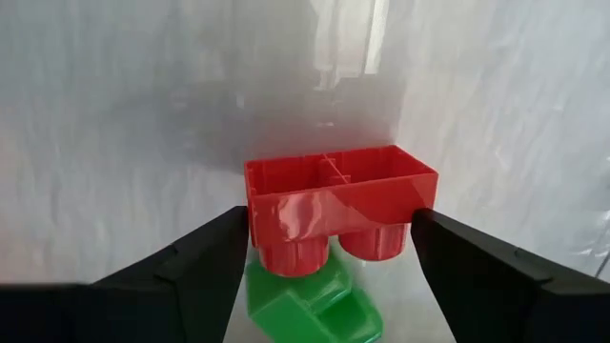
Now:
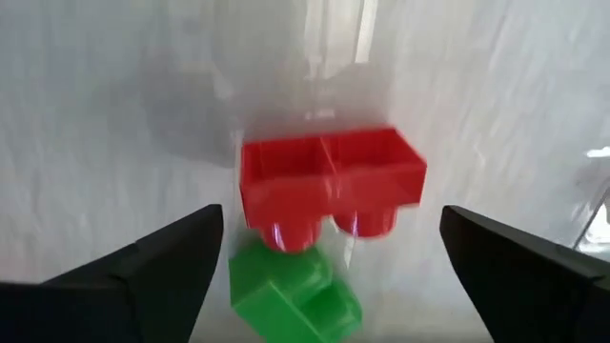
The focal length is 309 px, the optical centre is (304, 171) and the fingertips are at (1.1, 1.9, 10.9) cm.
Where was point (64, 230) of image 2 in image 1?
[81, 237]
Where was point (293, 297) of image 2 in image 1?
[311, 306]
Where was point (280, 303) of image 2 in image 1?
[298, 312]
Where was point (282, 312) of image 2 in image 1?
[301, 320]
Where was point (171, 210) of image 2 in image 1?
[186, 217]
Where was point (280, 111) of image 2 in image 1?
[291, 123]
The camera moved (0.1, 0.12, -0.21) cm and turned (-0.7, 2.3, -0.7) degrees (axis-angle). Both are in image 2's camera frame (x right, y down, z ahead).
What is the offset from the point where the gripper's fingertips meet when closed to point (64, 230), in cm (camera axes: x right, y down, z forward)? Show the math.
Match in image 1: (81, 237)
Lens distortion: small
Corrected for the turn = (81, 237) rotated by (0.7, -2.3, 0.7) degrees = (61, 232)
Parallax in x = 61 − 64 = -3 px, too small to triangulate
Depth ≈ 13.5 cm
Right of the camera = (x − centre x) × depth ÷ focal length = (64 − 304) × 13.5 ÷ 309 = -10.5 cm
Down from the camera = (y − centre y) × depth ÷ focal length = (230 − 171) × 13.5 ÷ 309 = 2.6 cm
Offset = (right, down, depth) − fingertips = (-10.5, 2.6, 13.5) − (1.1, 1.9, 10.9) = (-11.6, 0.7, 2.6) cm
Between the fingers? no
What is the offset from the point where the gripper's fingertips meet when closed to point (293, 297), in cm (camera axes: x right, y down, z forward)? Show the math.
Match in image 1: (311, 306)
Lens distortion: small
Corrected for the turn = (311, 306) rotated by (0.7, -2.3, 0.7) degrees = (297, 302)
Parallax in y = 302 − 297 = 5 px, too small to triangulate
Depth ≈ 13.6 cm
Right of the camera = (x − centre x) × depth ÷ focal length = (293 − 304) × 13.6 ÷ 309 = -0.5 cm
Down from the camera = (y − centre y) × depth ÷ focal length = (297 − 171) × 13.6 ÷ 309 = 5.5 cm
Offset = (right, down, depth) − fingertips = (-0.5, 5.5, 13.6) − (1.1, 1.9, 10.9) = (-1.6, 3.6, 2.7) cm
Between the fingers? no
